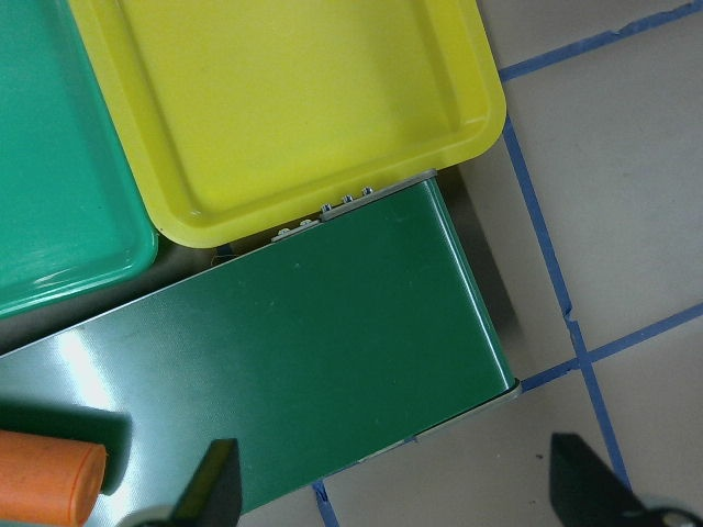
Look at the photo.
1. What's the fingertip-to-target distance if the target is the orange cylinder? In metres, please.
about 0.236 m
